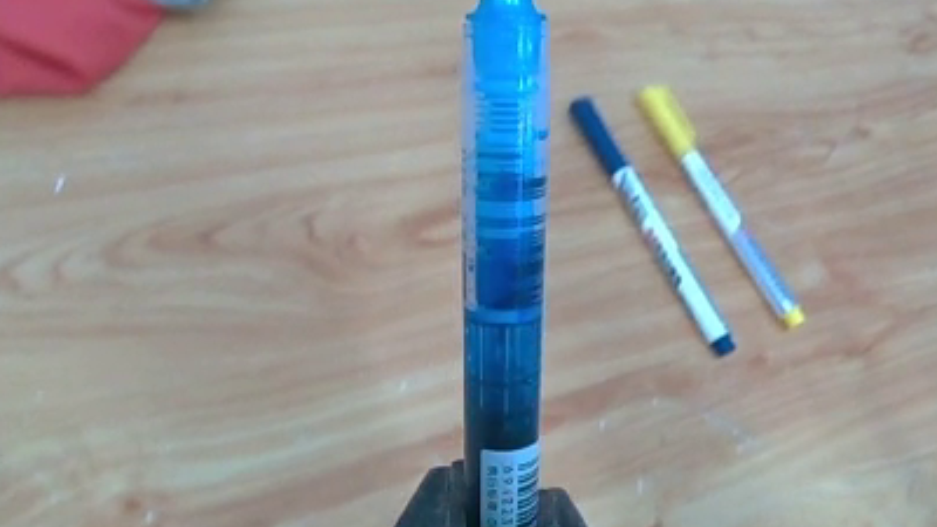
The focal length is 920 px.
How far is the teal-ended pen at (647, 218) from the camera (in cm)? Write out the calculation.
Actual size ≈ 14.1 cm
Opposite edges: (577, 99), (727, 353)
Size in pixels = sqrt((727 - 577)^2 + (353 - 99)^2) = 295 px
Depth = focal length * actual size / size in pixels = 920 * 14.1 / 295 = 44.0 cm
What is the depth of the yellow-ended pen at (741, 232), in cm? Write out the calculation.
Actual size ≈ 13.9 cm
Opposite edges: (648, 88), (799, 321)
Size in pixels = sqrt((799 - 648)^2 + (321 - 88)^2) = 278 px
Depth = focal length * actual size / size in pixels = 920 * 13.9 / 278 = 46.0 cm
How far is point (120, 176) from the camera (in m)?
0.353
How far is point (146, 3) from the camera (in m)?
0.370
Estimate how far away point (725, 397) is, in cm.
41.0
